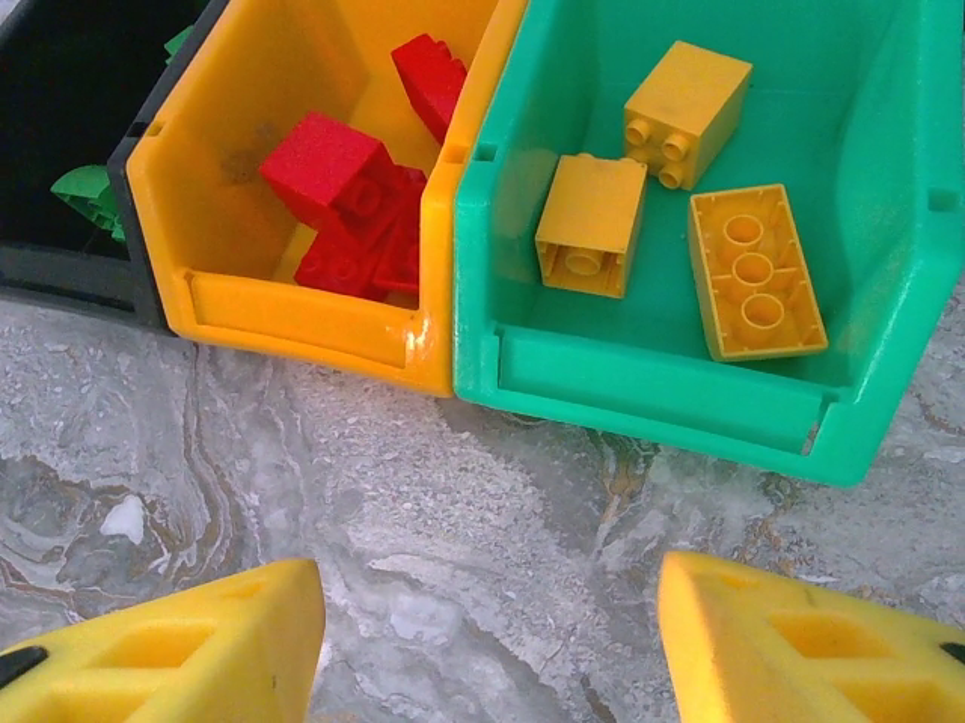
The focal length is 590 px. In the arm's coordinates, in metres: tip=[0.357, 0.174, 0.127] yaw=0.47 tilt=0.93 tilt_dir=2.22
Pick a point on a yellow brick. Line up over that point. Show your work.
Yellow brick: at (682, 113)
Where the gripper would land: (568, 620)
Offset right in the image ≈ 0.059 m
Offset up in the image ≈ 0.166 m
Image right, in the arm's axes = (cos(yaw), sin(yaw)) = (cos(0.47), sin(0.47)) = (0.892, 0.453)
Image up, in the arm's axes = (-sin(yaw), cos(yaw)) = (-0.453, 0.892)
Move = offset right × image right + offset up × image up = 0.059 × (0.892, 0.453) + 0.166 × (-0.453, 0.892) = (-0.023, 0.175) m
Goal = tip + move = (0.357, 0.174) + (-0.023, 0.175) = (0.334, 0.349) m
Length of the move = √((-0.023)² + 0.175²) = 0.177 m
Already lined up (within 0.02 m)? 0.177 ≥ 0.02, so no
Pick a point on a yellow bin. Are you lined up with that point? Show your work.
Yellow bin: at (276, 61)
Where the gripper would land: (568, 620)
Offset right in the image ≈ -0.097 m
Offset up in the image ≈ 0.211 m
Image right, in the arm's axes = (cos(yaw), sin(yaw)) = (cos(0.47), sin(0.47)) = (0.892, 0.453)
Image up, in the arm's axes = (-sin(yaw), cos(yaw)) = (-0.453, 0.892)
Move = offset right × image right + offset up × image up = -0.097 × (0.892, 0.453) + 0.211 × (-0.453, 0.892) = (-0.182, 0.144) m
Goal = tip + move = (0.357, 0.174) + (-0.182, 0.144) = (0.175, 0.318) m
Length of the move = √((-0.182)² + 0.144²) = 0.232 m
Lined up (within 0.02 m)? 0.232 ≥ 0.02, so no
